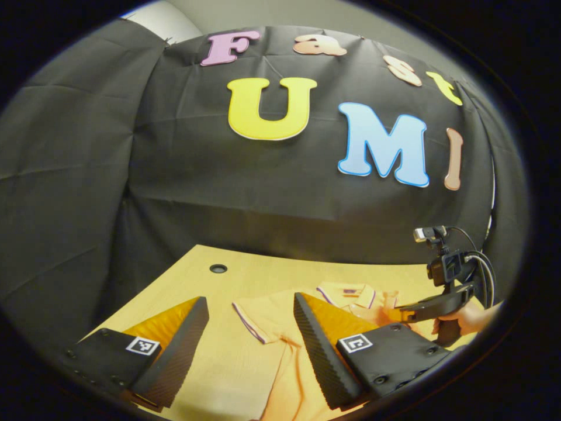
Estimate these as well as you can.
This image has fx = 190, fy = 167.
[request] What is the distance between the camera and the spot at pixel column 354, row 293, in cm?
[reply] 47.0 cm
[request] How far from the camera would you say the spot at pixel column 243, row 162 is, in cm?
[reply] 64.1 cm
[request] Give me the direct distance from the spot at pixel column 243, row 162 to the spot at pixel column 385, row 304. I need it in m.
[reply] 0.693 m
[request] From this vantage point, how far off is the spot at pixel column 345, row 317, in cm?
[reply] 10.1 cm
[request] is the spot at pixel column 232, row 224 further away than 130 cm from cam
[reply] No
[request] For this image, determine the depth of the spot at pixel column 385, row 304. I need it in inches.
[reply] 15.6 in
